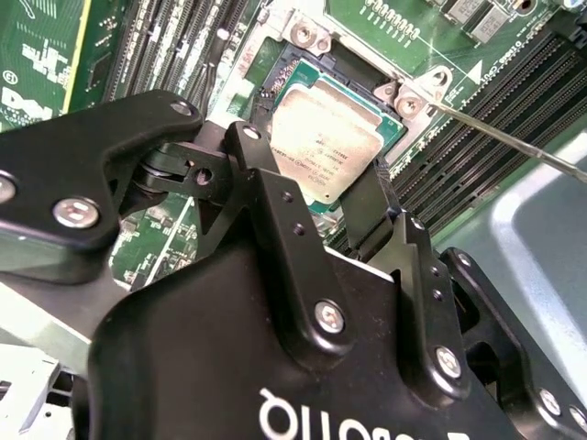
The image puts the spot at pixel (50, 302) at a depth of 2.4 inches.
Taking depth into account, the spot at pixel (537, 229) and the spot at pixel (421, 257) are 3.1 inches apart.
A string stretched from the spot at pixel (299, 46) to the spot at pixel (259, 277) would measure 3.3 inches.
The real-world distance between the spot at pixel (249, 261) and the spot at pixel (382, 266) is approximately 2.2 inches.
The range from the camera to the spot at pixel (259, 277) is 3.0 inches.
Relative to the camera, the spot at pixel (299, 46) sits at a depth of 4.8 inches.
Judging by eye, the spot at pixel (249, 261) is 3.1 inches from the camera.
